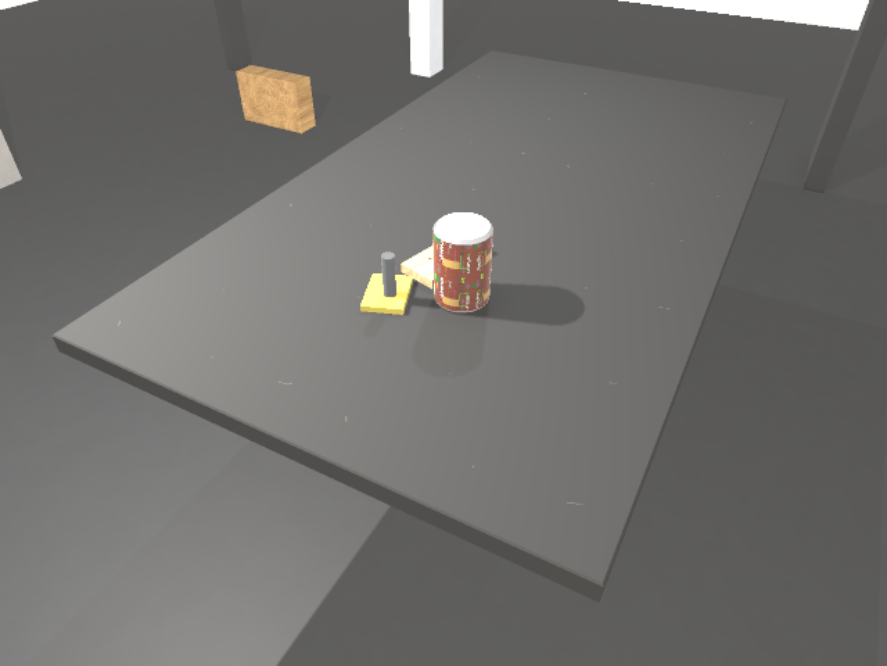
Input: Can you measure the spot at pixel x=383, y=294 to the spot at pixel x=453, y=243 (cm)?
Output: 13.7
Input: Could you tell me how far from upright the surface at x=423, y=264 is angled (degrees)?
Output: 90
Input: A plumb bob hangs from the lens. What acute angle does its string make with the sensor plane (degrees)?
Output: 40
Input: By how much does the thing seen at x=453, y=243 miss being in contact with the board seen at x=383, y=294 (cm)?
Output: 3.3
